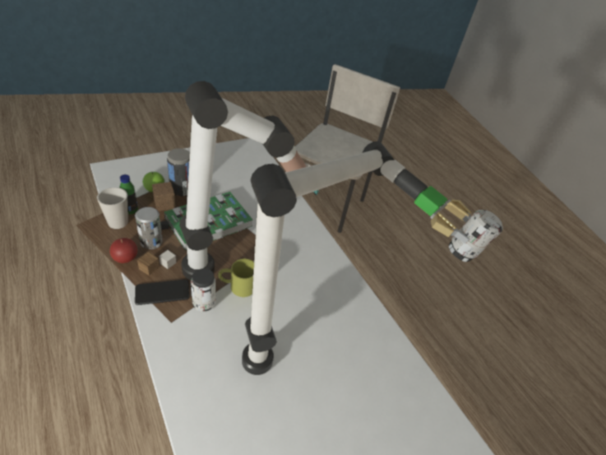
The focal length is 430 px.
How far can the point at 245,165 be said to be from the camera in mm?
1696

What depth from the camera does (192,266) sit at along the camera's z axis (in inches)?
49.07

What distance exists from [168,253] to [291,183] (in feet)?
2.287

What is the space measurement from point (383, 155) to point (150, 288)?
2.409 feet

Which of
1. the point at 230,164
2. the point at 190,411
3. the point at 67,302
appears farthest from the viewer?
the point at 67,302

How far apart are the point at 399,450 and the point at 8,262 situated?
2203 mm

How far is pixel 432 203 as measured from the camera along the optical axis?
3.352 ft

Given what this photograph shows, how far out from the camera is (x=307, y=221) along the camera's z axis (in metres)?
1.511

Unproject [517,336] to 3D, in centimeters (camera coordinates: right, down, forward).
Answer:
(117.7, 60.0, 235.2)

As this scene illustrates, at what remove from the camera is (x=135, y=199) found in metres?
1.398

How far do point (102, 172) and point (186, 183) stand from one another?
335 millimetres

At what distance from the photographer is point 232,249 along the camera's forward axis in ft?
4.491

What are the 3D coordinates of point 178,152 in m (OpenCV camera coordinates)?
(-0.420, -0.252, 1.446)

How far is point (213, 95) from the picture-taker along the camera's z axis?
90.1cm

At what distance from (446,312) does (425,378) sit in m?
1.364

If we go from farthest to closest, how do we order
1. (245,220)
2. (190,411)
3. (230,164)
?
(230,164), (245,220), (190,411)

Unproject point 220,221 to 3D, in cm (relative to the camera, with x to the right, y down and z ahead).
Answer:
(-27.0, -1.9, 141.1)

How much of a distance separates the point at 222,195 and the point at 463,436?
102.5 centimetres

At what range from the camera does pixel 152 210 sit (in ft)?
4.185

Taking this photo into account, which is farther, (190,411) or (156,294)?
(156,294)

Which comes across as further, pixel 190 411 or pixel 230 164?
pixel 230 164

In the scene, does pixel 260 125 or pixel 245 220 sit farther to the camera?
pixel 245 220

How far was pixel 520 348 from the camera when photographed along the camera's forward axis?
7.545 ft
